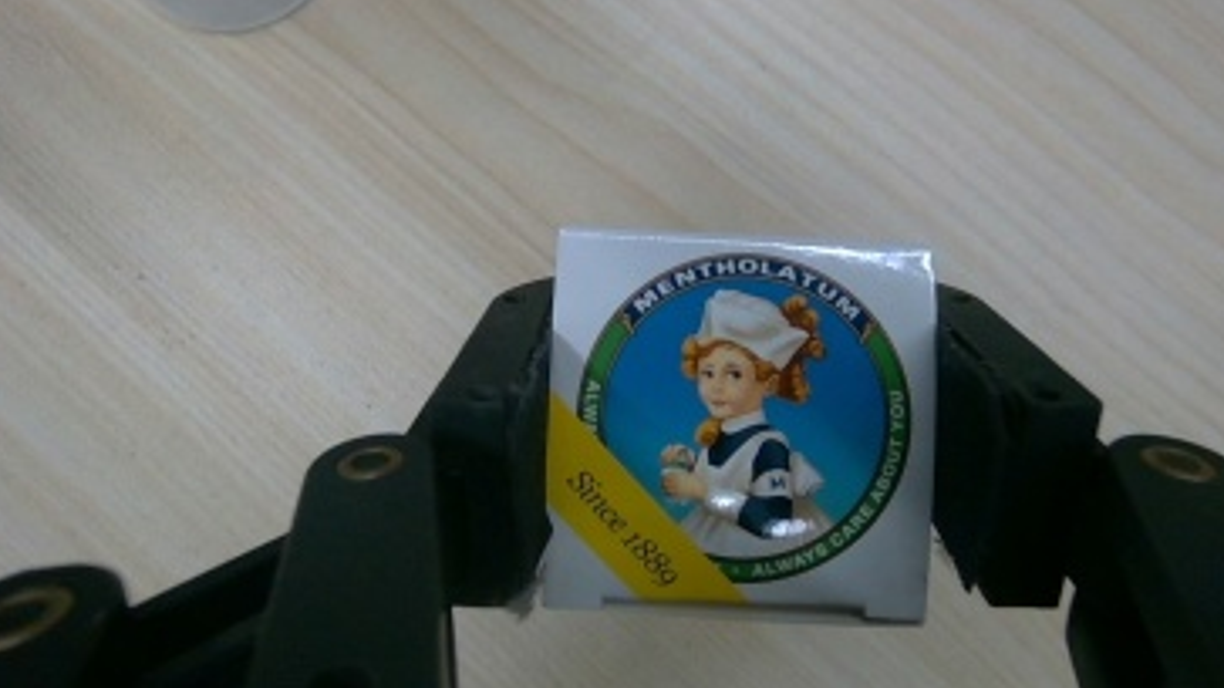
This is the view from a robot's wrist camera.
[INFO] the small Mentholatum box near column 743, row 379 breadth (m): 0.04
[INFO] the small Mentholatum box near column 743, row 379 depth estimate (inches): 3
